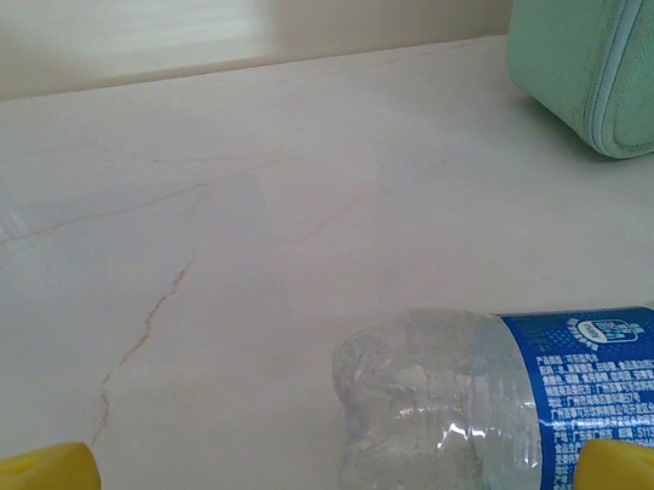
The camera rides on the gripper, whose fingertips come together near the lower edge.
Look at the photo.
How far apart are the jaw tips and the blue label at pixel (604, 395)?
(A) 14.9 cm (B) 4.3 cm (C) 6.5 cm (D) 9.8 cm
C
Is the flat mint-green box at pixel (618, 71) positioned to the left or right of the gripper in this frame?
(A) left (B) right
B
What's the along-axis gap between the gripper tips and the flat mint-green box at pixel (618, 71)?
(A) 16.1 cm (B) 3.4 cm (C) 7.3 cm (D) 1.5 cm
A
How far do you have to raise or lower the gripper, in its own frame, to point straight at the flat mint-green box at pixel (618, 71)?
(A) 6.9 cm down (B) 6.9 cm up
B
